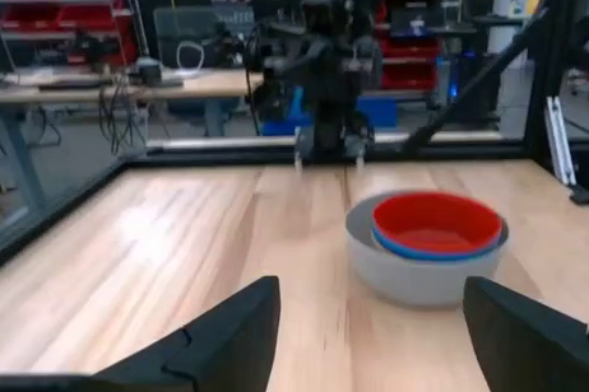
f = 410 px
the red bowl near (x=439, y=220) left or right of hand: right
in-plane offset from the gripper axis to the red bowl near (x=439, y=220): 3.8 inches right, 3.5 inches down
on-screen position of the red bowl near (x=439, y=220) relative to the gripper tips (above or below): above
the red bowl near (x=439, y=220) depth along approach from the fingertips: 12.5 inches
